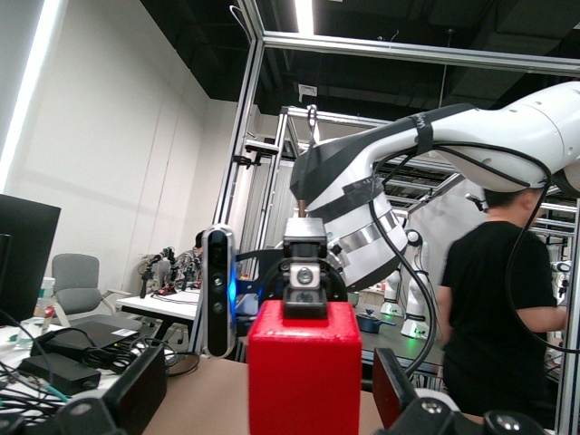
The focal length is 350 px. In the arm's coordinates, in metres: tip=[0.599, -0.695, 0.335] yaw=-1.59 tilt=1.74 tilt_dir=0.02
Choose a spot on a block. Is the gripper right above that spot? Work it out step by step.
Block: pixel (304, 372)
Where the gripper would land: (270, 354)
Offset right in the picture ~ 0.015 m
Offset up in the picture ~ -0.015 m
Picture right, in the arm's axes = (cos(yaw), sin(yaw)) = (cos(-1.59), sin(-1.59)) = (-0.019, -1.000)
Picture up, in the arm's axes = (-sin(yaw), cos(yaw)) = (1.000, -0.019)
Move = offset right * picture right + offset up * picture up = 0.015 * (-0.019, -1.000) + (-0.015) * (1.000, -0.019) = (-0.015, -0.015) m
Goal = tip + move = (0.599, -0.695) + (-0.015, -0.015) = (0.584, -0.710) m
Distance to move = sqrt((-0.015)**2 + (-0.015)**2) = 0.021 m
Lined up (within 0.02 m)? 0.021 >= 0.02, so no
